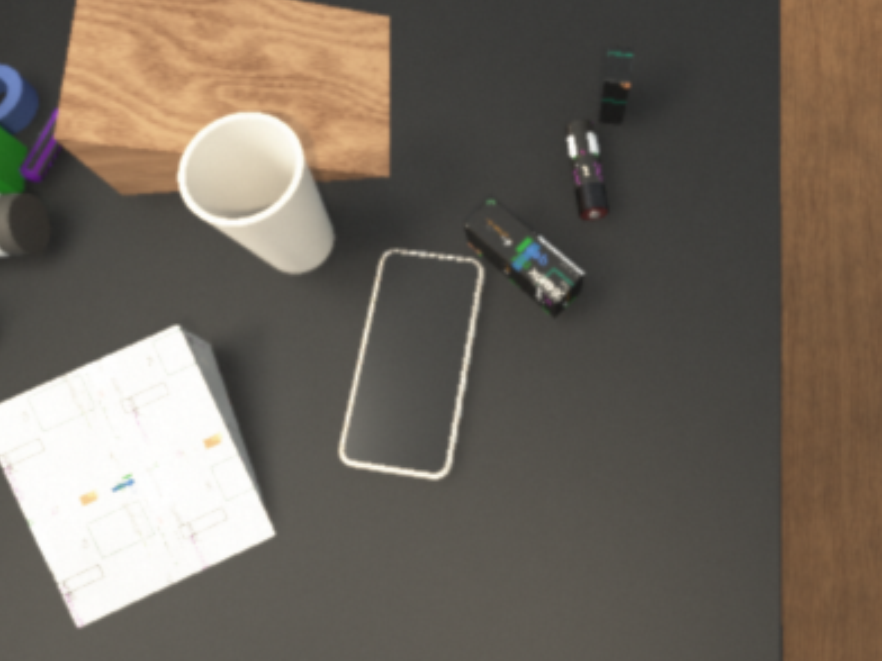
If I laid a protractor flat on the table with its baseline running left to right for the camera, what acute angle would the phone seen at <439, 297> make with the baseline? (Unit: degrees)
80
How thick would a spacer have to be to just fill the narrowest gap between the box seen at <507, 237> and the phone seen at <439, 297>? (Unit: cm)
0.7
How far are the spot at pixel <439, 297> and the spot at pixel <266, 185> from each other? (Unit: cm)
14.1
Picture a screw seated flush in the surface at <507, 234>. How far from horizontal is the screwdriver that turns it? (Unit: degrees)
90
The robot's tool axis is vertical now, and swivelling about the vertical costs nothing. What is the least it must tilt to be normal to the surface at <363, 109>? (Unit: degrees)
21
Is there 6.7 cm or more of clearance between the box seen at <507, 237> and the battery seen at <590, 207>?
Nope.
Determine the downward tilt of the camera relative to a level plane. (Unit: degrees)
72
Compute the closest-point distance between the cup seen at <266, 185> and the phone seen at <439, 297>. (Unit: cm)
3.9
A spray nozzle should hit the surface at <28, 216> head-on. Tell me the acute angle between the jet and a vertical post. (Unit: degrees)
90
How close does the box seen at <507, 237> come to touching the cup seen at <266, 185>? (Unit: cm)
9.3
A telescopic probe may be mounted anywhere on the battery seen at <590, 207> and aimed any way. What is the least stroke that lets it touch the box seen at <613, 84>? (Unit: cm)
1.0
